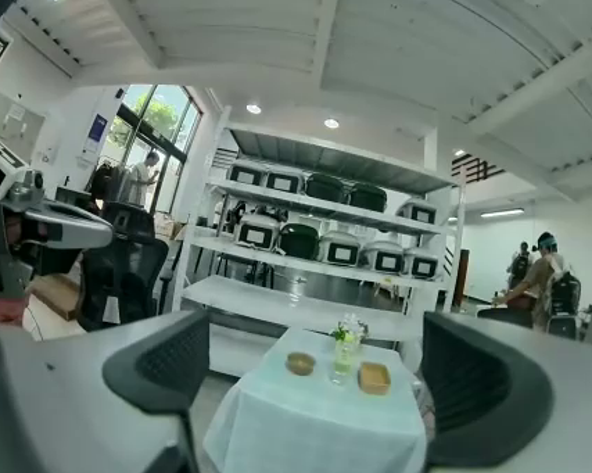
- Give the pixel coordinates of any container. Answer 'skip' if you can't see it.
- 375,377
- please estimate depth for the spot at 261,86
Tell me briefly.
- Looks like 1.87 metres.
- Say the depth of the round brown dish. Tell me briefly. Answer 'skip' if you can't see it.
- The camera is 0.78 metres from the round brown dish.
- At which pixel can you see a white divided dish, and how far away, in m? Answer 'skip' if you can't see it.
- skip
